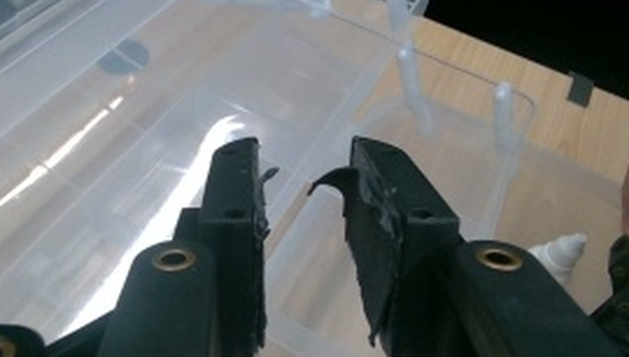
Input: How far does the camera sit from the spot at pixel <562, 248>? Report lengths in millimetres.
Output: Close to 320 mm.
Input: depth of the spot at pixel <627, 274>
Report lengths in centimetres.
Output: Roughly 26.9 cm from the viewpoint.
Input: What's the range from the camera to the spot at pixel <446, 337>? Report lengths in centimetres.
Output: I'd say 8.2 cm.
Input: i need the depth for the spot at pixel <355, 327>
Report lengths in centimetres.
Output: Close to 34.6 cm.
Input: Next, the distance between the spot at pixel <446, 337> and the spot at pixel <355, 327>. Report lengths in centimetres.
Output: Estimated: 27.5 cm.
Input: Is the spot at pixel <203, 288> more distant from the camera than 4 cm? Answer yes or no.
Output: yes
